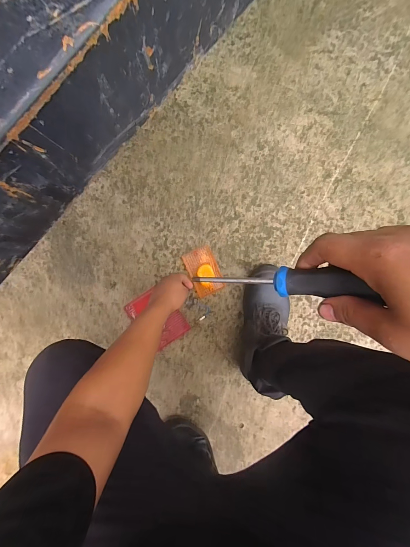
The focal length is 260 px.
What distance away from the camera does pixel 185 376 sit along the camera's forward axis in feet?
2.284

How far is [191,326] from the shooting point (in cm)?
69.0

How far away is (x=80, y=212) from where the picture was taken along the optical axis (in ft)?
2.204

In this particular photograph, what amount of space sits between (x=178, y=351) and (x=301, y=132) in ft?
2.150

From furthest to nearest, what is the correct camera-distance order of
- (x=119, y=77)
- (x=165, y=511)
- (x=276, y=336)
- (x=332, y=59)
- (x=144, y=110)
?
(x=332, y=59), (x=276, y=336), (x=165, y=511), (x=144, y=110), (x=119, y=77)

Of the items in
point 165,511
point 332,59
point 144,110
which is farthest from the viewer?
point 332,59

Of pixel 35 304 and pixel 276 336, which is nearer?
pixel 276 336

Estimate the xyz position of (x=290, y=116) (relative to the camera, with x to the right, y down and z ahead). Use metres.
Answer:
(0.220, -0.407, 0.671)

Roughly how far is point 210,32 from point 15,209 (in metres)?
0.251

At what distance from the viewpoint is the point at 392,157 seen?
677 mm

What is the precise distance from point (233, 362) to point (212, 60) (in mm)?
784

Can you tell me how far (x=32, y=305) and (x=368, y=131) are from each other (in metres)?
0.985

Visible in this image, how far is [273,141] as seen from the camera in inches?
26.54

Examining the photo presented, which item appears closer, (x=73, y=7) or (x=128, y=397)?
(x=73, y=7)

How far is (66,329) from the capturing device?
688mm

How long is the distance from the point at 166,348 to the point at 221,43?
79.6 centimetres

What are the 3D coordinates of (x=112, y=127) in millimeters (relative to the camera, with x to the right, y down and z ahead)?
(-86, -137, 244)

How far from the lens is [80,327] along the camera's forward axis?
2.261ft

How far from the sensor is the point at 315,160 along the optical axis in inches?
26.67

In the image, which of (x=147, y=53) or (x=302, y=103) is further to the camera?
(x=302, y=103)

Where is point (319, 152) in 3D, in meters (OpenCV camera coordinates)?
(0.299, -0.315, 0.677)

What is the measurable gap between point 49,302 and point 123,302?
0.193 metres

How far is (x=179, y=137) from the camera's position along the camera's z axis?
67.1 cm
